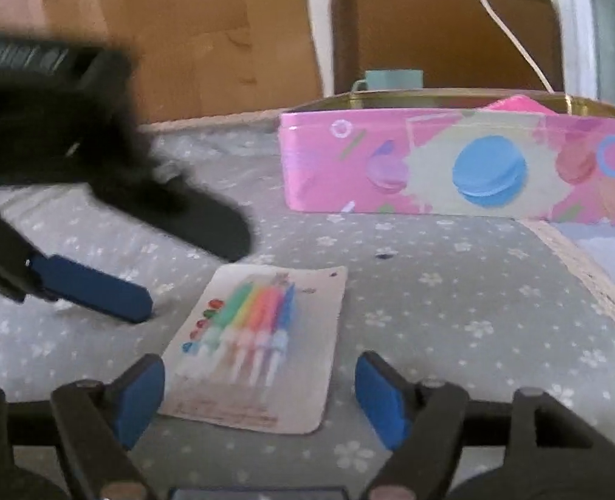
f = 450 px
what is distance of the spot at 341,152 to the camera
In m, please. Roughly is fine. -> 0.29 m
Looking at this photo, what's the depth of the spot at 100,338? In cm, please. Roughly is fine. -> 19 cm
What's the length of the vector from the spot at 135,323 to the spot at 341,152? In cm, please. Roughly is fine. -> 17 cm
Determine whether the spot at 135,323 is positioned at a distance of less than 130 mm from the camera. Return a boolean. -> false
